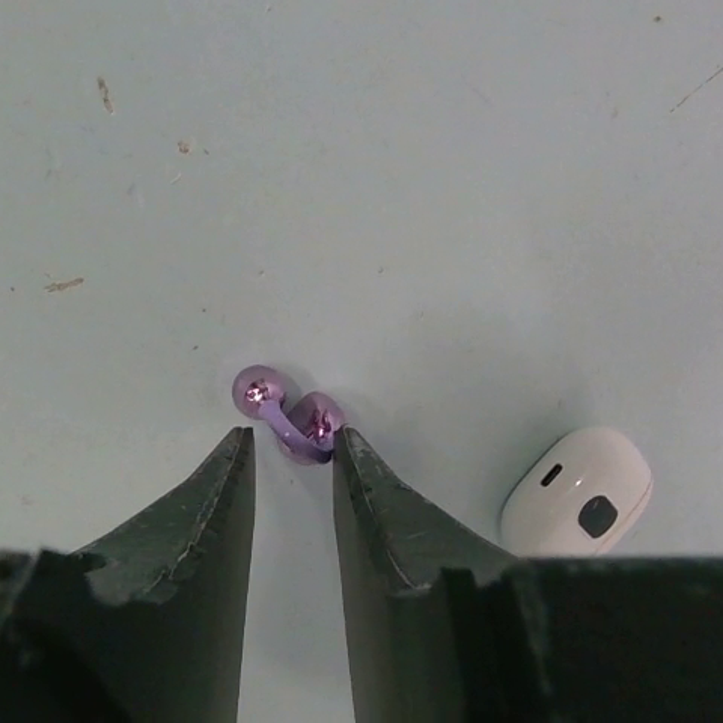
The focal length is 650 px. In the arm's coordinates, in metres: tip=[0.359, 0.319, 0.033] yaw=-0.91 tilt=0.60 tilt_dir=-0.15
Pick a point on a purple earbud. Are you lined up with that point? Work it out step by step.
Purple earbud: pixel (305, 428)
Spot straight below the gripper: (268, 411)
Gap right in the image ≈ 0.010 m
Gap up in the image ≈ -0.008 m
Image right, in the arm's axes = (cos(yaw), sin(yaw)) = (cos(-0.91), sin(-0.91)) = (0.614, -0.790)
Image up, in the arm's axes = (-sin(yaw), cos(yaw)) = (0.790, 0.614)
Move = gap right × image right + gap up × image up = 0.010 × (0.614, -0.790) + (-0.008) × (0.790, 0.614) = (0.000, -0.013) m
New position = tip + move = (0.359, 0.319) + (0.000, -0.013) = (0.359, 0.306) m
Length of the move = √(0.000² + (-0.013)²) = 0.013 m
Lined up (within 0.02 m)? 0.013 < 0.02, so yes
